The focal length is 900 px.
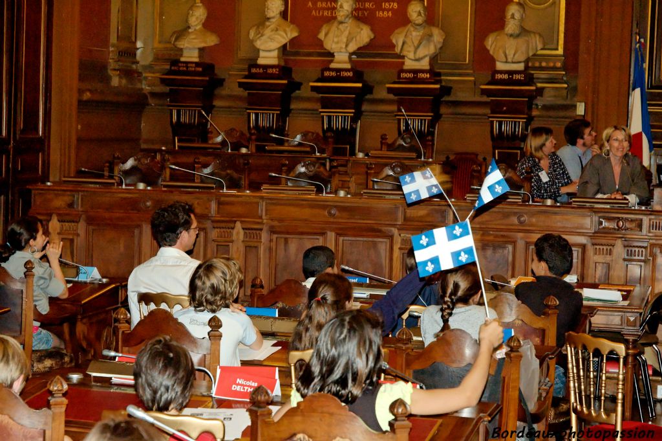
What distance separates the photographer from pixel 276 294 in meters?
4.46

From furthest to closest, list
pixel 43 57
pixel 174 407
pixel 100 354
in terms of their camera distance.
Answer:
1. pixel 43 57
2. pixel 100 354
3. pixel 174 407

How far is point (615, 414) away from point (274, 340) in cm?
140

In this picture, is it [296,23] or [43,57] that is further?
[296,23]

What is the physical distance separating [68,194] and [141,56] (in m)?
4.45

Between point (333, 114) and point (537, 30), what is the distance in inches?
99.0

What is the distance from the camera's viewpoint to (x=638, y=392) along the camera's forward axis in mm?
4754

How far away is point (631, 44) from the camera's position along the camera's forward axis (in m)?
9.58

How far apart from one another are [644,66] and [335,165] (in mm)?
3665

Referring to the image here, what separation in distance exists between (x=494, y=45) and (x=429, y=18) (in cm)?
95

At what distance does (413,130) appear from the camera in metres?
10.1

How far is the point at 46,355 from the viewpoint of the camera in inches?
174

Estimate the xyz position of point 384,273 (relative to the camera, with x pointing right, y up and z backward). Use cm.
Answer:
(41, -40, -676)

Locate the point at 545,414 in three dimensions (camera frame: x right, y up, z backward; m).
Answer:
(0.87, -0.79, -3.63)

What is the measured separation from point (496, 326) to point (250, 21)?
8921 millimetres

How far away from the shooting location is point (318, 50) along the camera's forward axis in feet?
35.5

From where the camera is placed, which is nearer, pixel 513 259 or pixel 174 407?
pixel 174 407

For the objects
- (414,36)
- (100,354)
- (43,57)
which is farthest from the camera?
(414,36)

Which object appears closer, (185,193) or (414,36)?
(185,193)

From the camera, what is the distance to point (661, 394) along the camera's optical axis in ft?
17.2

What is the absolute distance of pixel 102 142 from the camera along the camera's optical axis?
10.1m

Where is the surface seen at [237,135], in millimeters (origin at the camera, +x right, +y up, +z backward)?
(-1024, 929, -9844)

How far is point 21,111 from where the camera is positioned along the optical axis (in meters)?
8.31
